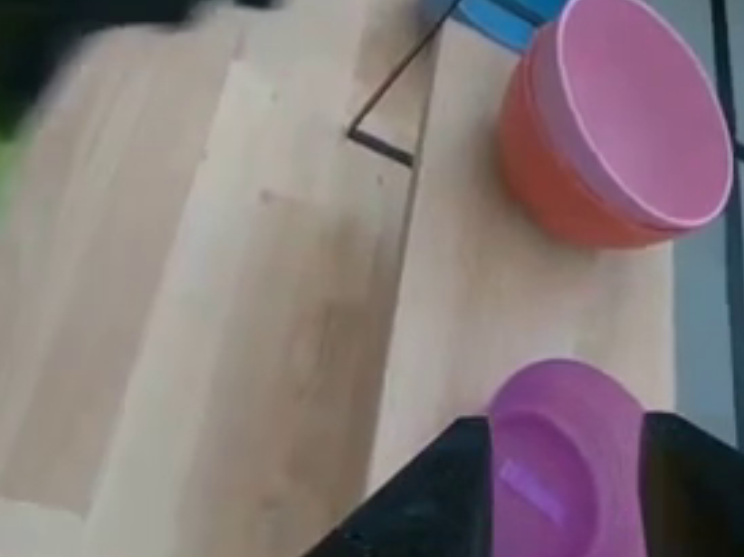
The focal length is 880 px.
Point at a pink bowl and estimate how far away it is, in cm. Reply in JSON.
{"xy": [625, 99], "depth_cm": 56.1}
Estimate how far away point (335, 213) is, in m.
0.654
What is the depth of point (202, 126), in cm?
62.1
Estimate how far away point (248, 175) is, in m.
0.625
